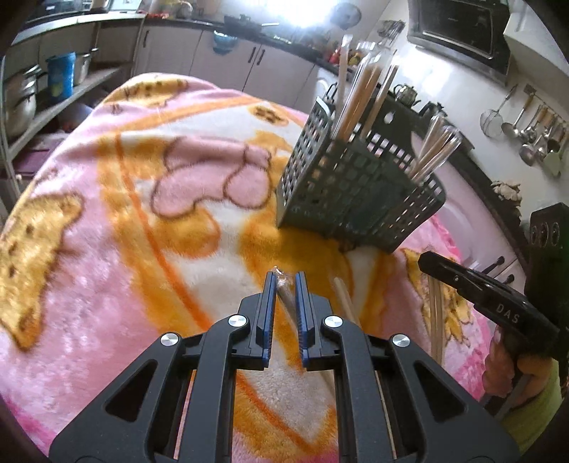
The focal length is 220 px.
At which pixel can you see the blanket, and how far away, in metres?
[107,214], 0.147 metres

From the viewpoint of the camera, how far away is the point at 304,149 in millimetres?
199

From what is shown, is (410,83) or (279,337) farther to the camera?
(410,83)

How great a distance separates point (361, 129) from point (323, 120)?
0.08 metres

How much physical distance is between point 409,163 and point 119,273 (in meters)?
0.34

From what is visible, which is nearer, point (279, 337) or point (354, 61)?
point (279, 337)

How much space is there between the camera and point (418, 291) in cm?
25.5

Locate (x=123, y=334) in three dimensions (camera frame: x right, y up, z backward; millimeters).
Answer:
(-105, -70, -102)

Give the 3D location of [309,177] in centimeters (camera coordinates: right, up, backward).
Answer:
(2.2, 4.3, -18.7)

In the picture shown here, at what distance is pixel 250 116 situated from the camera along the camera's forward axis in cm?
38.3

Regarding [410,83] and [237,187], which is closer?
[237,187]

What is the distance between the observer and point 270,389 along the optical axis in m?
0.12

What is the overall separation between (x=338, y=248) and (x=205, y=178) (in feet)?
0.54

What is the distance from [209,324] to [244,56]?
5.108 feet

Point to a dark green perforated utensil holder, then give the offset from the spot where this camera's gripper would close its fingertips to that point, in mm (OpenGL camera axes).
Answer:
(359,189), offset (72, 71, -69)

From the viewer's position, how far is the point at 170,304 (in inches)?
5.22

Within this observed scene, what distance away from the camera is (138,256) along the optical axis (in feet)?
0.47

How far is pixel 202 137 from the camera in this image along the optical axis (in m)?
0.27

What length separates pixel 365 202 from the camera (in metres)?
0.21
